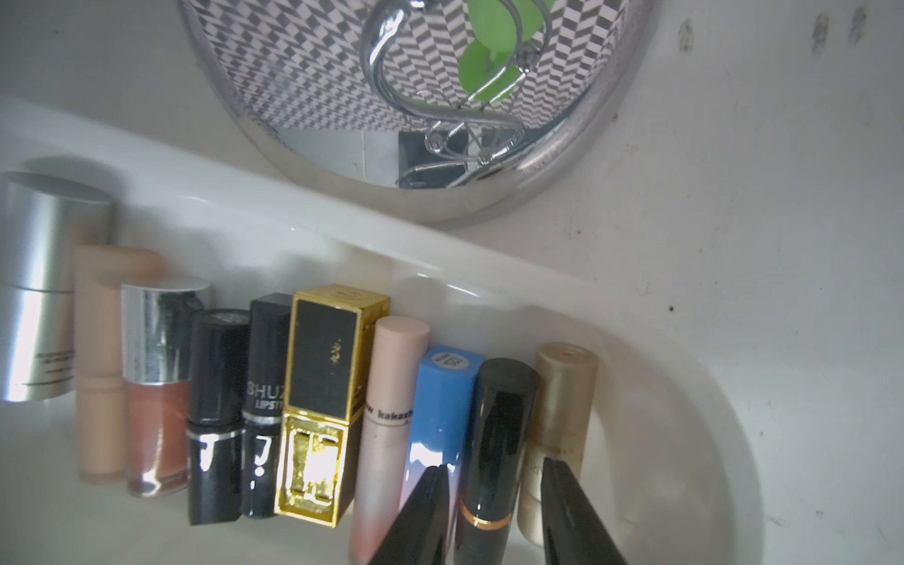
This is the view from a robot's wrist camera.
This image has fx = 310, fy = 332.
remaining fingertip advance to the black lipstick near (x=503, y=416), in inches? Return JSON.

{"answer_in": 0.5}

which direction should the robot hand go, and how much, to face the black lipstick near (x=503, y=416) straight on
Report lengths in inches. Return JSON. Positive means right and up.

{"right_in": 0.2, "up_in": 0.4}

